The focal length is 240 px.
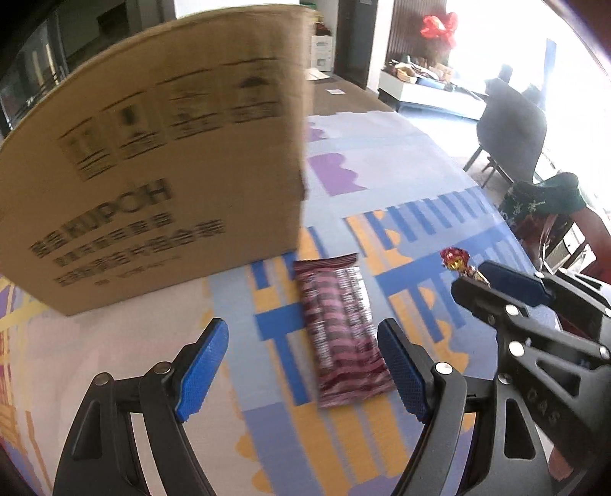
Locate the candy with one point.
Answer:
(455, 261)

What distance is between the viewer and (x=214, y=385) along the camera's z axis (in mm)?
120

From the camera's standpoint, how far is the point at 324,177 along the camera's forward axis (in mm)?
210

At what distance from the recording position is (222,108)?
6.2cm

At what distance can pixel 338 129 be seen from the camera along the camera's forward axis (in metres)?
0.26

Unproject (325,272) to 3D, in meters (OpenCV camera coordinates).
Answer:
(0.015, 0.009, 0.153)

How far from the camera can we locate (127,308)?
0.14m

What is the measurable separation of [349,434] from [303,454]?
0.03 metres

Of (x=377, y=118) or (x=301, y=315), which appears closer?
(x=301, y=315)

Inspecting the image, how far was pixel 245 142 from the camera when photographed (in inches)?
3.06

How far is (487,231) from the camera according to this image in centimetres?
18.3

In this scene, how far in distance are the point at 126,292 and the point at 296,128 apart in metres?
0.15

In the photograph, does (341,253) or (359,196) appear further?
(359,196)

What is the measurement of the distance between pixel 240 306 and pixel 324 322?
5.5cm

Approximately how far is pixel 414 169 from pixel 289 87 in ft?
0.68

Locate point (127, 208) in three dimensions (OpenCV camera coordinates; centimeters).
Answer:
(-7.6, -2.2, 8.0)

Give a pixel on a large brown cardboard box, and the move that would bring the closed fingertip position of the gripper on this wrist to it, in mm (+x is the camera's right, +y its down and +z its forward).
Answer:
(153, 179), offset (-58, -66, -55)

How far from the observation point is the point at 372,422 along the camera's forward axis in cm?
11.0
